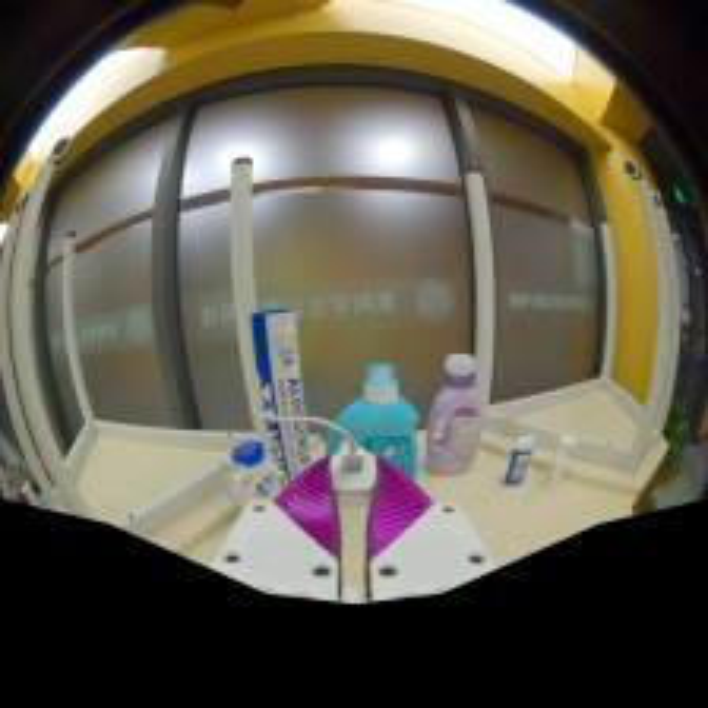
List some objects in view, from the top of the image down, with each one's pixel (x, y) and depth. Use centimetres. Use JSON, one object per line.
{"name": "blue and white box", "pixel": [273, 333], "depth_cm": 35.9}
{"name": "purple detergent bottle", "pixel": [456, 415], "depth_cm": 53.5}
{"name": "blue detergent bottle", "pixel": [380, 421], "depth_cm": 46.8}
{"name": "small blue bottle", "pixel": [519, 456], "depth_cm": 46.9}
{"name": "small white spray bottle", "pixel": [557, 463], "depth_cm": 42.2}
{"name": "white bottle with blue cap", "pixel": [248, 475], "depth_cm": 34.2}

